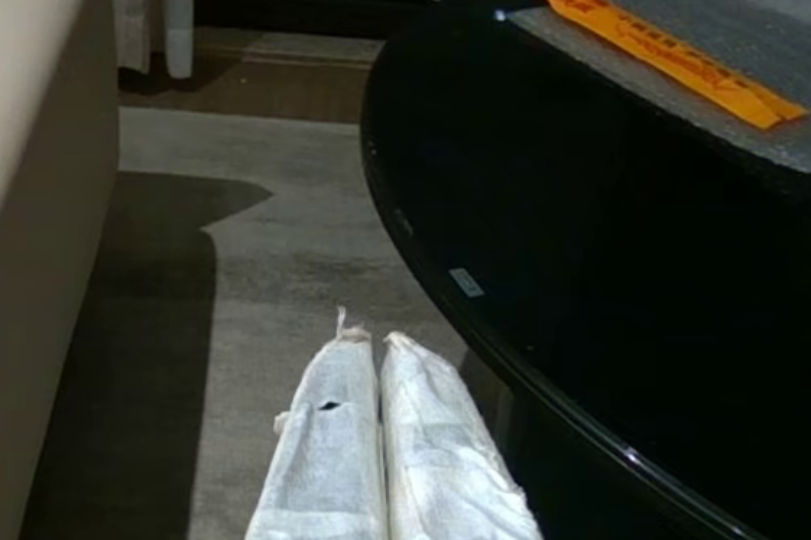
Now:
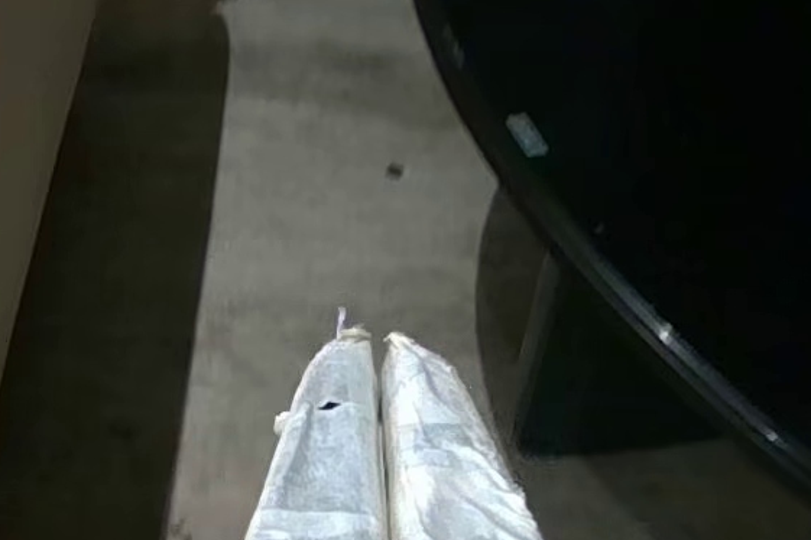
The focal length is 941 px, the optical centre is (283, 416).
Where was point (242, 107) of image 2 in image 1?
[229, 309]
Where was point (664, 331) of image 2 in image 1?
[587, 420]
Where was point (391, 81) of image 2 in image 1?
[359, 283]
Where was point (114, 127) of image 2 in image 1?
[116, 328]
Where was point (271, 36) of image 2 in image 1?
[253, 251]
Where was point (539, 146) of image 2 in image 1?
[477, 290]
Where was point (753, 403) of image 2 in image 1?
[663, 469]
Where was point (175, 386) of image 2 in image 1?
out of view
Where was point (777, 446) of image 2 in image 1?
[685, 501]
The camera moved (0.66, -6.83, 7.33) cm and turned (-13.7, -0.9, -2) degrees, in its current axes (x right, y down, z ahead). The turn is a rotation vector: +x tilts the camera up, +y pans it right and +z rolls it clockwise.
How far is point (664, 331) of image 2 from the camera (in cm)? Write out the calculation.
In image 1: (587, 420)
Lens distortion: small
With the camera's turn undone = (587, 420) rotated by (13.7, 0.9, 2) degrees = (616, 202)
Shift in y = 202 − 331 = -129 px
Pixels from centre = 202 − 416 = -214 px
Depth = (focal length × move down − pixels from centre × move ahead) / shift = (941 × (-6.83) − (-214) × 7.33) / (-129) = (-6427.03 − (-1568.62)) / (-129) = -4858.41 / (-129) = 37.7 cm
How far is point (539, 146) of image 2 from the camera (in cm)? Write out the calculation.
In image 1: (477, 290)
Lens distortion: small
With the camera's turn undone = (477, 290) rotated by (13.7, 0.9, 2) degrees = (514, 56)
Shift in y = 56 − 146 = -90 px
Pixels from centre = 56 − 416 = -360 px
Depth = (focal length × move down − pixels from centre × move ahead) / shift = (941 × (-6.83) − (-360) × 7.33) / (-90) = (-6427.03 − (-2638.8)) / (-90) = -3788.23 / (-90) = 42.1 cm
